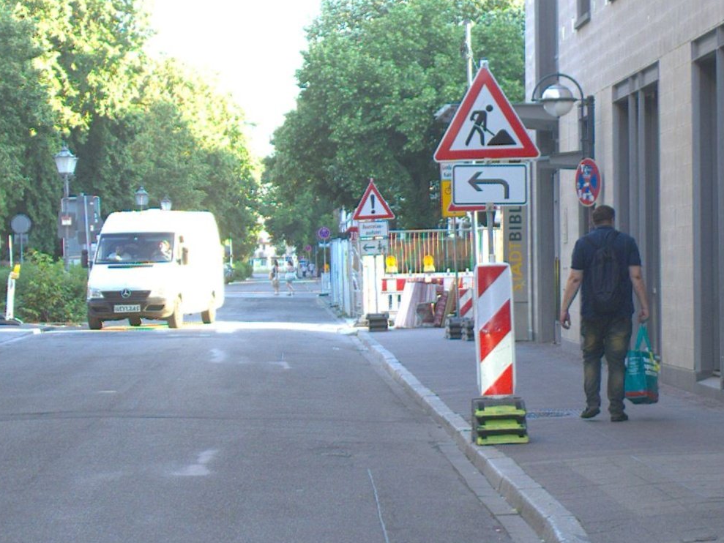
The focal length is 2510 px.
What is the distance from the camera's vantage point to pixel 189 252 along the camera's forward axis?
171 ft

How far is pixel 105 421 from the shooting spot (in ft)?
75.6

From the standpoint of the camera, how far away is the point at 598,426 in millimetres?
21362

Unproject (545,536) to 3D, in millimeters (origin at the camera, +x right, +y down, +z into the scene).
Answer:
(1048, 1500, 14281)

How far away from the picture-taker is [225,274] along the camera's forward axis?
54.3 meters

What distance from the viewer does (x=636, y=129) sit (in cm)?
3039

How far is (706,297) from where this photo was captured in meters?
25.1

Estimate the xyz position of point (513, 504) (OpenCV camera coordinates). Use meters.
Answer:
(0.97, 1.49, 16.08)

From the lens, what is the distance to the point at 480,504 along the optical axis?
1608cm

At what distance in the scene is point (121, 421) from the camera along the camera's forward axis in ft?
75.6

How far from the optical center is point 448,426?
923 inches

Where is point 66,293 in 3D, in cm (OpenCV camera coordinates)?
(-689, 49, 5852)
